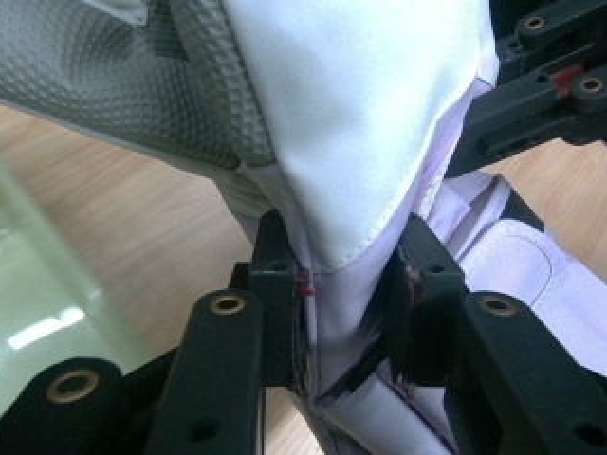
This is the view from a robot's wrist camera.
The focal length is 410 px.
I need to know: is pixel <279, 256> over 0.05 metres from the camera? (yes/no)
Yes.
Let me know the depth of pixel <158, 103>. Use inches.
Around 3.4 inches.
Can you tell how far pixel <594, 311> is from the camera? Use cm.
Around 10.2 centimetres.
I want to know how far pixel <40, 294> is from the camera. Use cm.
Around 24.7 centimetres.
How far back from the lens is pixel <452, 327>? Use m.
Around 0.075 metres.
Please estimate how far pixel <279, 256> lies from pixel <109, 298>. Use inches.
Around 8.5 inches.
